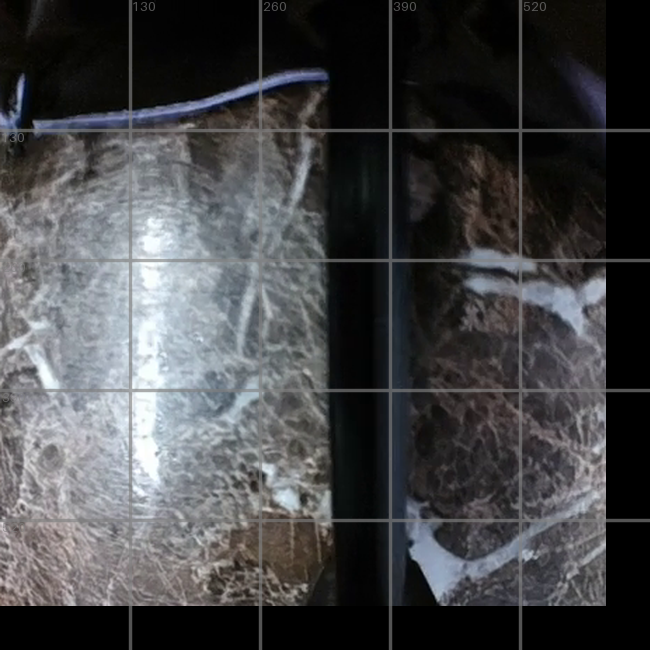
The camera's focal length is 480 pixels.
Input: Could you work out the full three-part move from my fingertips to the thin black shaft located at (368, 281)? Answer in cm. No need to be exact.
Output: The TCP reaches the thin black shaft located at (368, 281) after a tool-frame translation of 0 cm to the left, 6 cm up and 2 cm forward.
